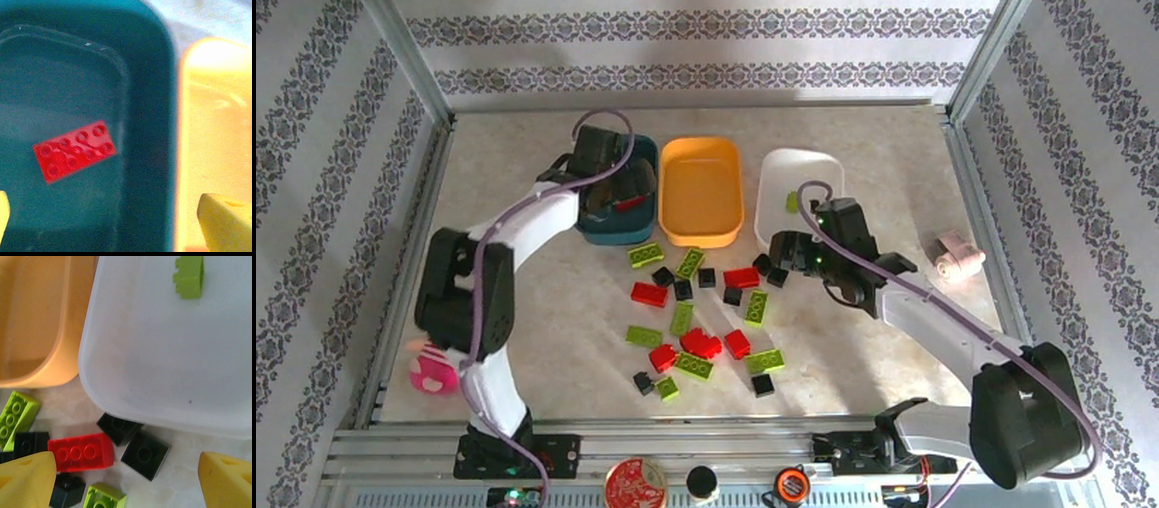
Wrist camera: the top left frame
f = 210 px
gripper advance to level with the dark teal tray at (147, 105) ... 10.2 cm.
fingertip-to-dark teal tray at (147, 105) lateral offset ... Right 3.9 cm.
the dark teal tray at (147, 105) vert. offset from the tool axis, wrist cam ... Up 1.0 cm.
